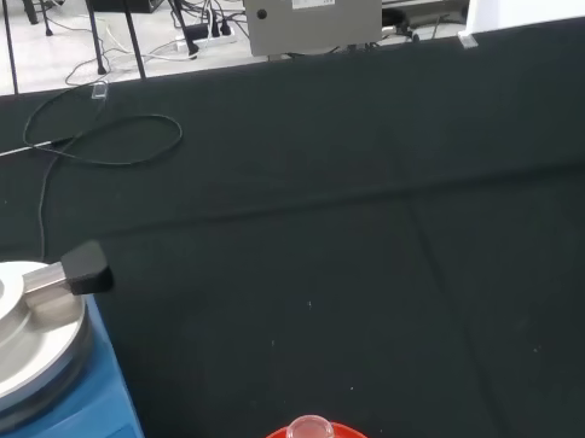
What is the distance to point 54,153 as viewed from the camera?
2.821 ft

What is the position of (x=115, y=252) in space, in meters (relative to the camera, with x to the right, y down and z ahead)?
(-0.169, 0.032, 0.706)

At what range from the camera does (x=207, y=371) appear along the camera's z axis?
580 mm

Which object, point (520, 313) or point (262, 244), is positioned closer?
point (520, 313)

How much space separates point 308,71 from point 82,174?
327 mm

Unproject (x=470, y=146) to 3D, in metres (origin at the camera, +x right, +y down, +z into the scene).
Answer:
(0.191, -0.078, 0.796)

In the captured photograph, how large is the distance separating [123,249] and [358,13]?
183.7 centimetres

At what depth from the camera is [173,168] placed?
0.81 m

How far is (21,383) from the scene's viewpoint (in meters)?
0.47

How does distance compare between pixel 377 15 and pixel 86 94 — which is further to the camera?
pixel 377 15

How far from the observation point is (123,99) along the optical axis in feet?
3.12

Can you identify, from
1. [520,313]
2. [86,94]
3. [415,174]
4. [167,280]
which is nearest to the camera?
[520,313]

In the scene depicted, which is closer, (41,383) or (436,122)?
(41,383)

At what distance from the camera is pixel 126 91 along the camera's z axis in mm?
970

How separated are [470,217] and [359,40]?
1824 mm

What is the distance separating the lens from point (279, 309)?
0.63 meters

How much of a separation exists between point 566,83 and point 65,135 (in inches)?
23.60

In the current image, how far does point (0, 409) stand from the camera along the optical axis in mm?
465

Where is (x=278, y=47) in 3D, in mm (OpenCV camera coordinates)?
(-45, -562, 2415)

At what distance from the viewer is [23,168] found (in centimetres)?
84.3

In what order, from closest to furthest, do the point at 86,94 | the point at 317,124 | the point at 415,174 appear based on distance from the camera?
1. the point at 415,174
2. the point at 317,124
3. the point at 86,94

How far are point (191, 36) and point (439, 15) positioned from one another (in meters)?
0.92

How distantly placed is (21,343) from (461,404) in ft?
1.01
